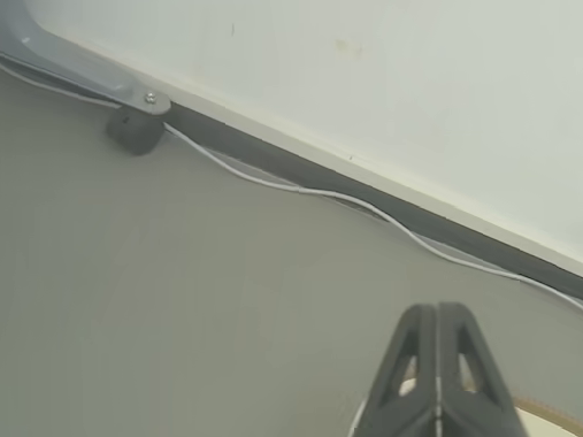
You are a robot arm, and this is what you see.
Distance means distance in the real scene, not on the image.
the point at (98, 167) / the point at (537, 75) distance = 52.6 cm
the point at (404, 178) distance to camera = 76.1 cm
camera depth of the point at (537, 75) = 61.4 cm
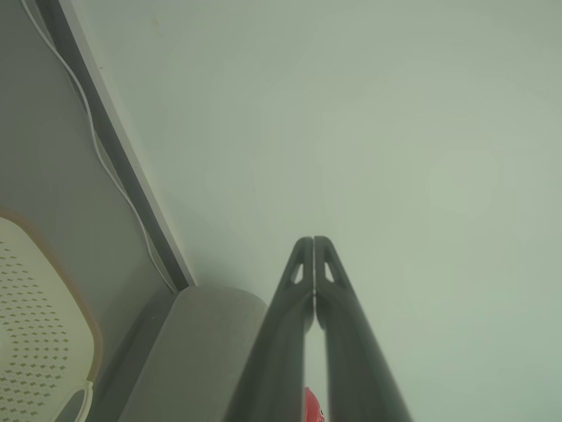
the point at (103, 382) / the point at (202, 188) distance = 46.7 cm
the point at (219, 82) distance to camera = 58.2 cm
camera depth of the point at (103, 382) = 61.4 cm
